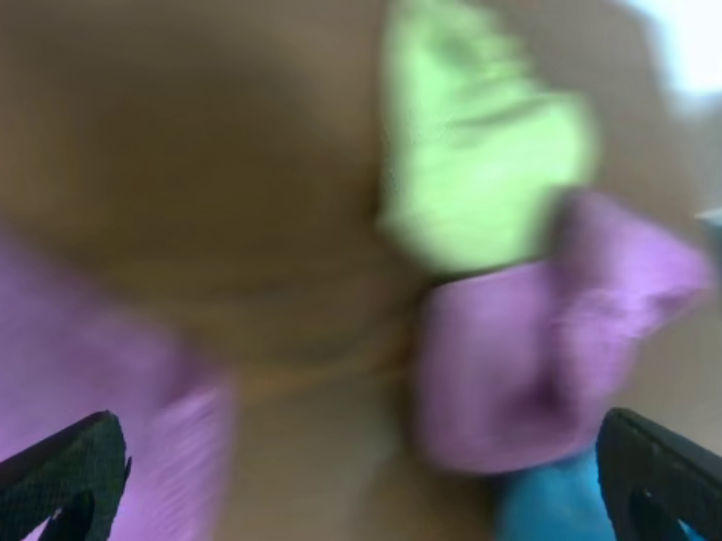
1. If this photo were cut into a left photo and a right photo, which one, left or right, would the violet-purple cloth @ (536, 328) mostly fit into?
right
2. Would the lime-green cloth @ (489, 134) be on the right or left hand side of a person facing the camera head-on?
left
